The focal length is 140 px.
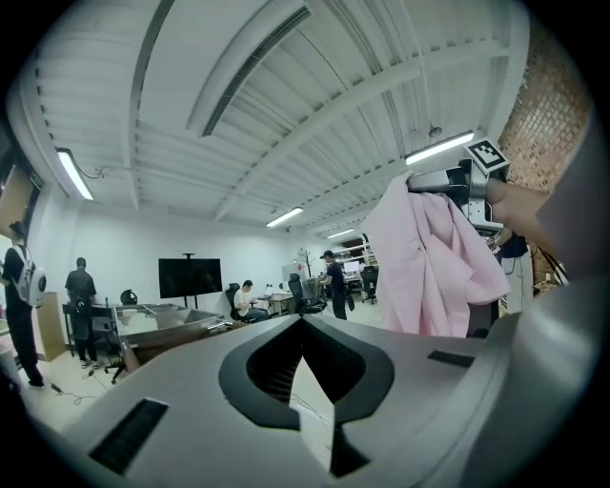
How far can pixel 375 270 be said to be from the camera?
380.5cm

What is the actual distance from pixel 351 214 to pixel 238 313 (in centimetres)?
410.1

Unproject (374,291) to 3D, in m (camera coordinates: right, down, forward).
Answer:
(2.104, 1.480, 3.806)

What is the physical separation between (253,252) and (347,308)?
3158mm

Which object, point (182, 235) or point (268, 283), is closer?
point (182, 235)

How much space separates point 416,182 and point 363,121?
2043 mm

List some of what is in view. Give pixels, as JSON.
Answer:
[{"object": "hanging garment", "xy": [433, 268]}]

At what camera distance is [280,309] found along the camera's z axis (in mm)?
3981

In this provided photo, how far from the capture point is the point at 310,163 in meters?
2.24

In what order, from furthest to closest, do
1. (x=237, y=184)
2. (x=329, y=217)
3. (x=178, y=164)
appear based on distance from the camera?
(x=329, y=217), (x=237, y=184), (x=178, y=164)

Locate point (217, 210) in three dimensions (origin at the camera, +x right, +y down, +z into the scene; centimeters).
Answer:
(-205.9, -74.5, 321.2)

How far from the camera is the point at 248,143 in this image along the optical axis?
5.412 ft

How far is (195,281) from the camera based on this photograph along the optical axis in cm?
238.9

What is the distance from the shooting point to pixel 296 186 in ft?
9.41

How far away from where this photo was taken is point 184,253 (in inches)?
104.66

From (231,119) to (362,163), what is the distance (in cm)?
221.6

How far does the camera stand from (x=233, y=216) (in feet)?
12.22
